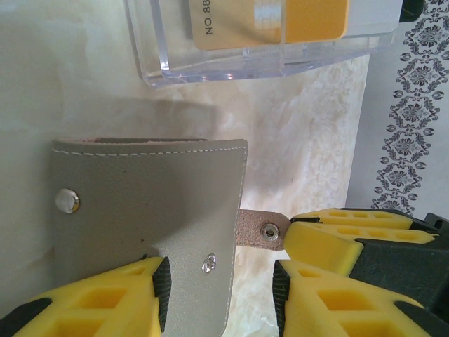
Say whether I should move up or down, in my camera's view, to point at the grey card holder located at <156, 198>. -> Up
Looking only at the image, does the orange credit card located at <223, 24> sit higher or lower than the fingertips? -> Higher
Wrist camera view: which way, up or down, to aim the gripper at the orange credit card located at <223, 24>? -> Up
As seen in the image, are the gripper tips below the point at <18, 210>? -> Yes
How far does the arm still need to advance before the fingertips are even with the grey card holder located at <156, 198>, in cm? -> 0.7 cm
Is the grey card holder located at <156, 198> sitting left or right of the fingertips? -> Left
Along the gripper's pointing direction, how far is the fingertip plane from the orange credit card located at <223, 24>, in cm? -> 4.4 cm
